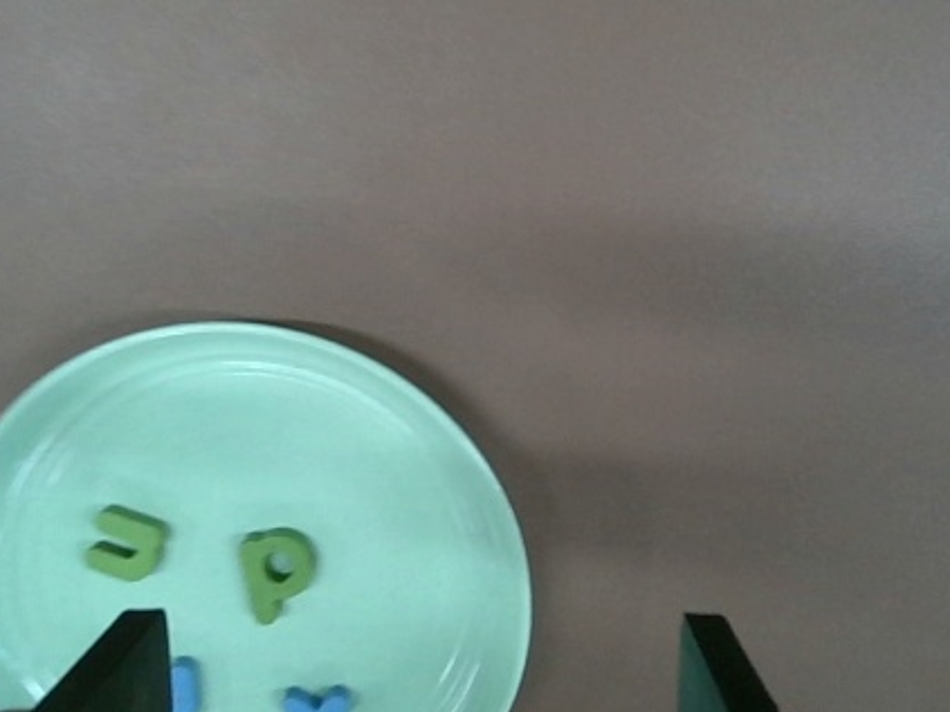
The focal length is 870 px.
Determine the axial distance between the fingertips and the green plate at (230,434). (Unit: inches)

5.6 inches in the pointing direction.

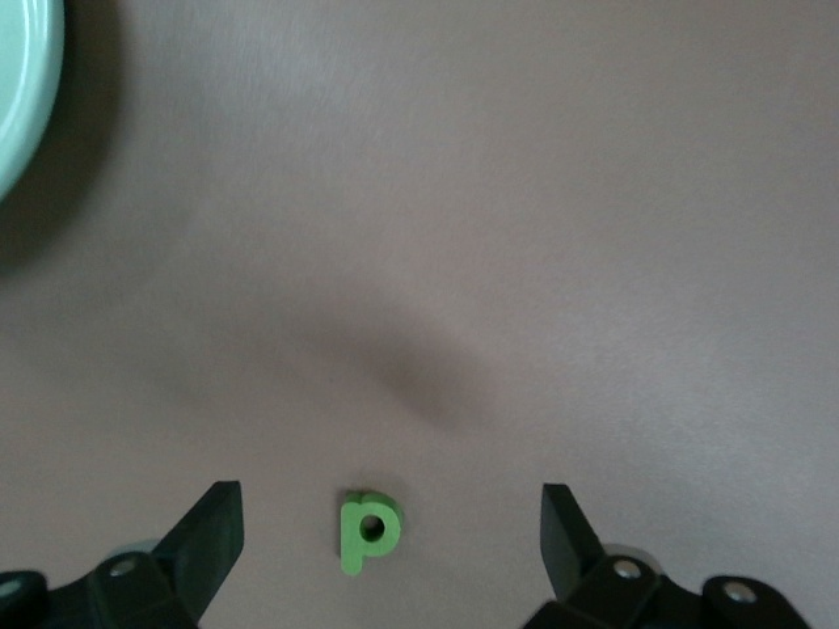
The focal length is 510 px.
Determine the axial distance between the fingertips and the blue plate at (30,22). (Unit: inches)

0.6 inches in the pointing direction.

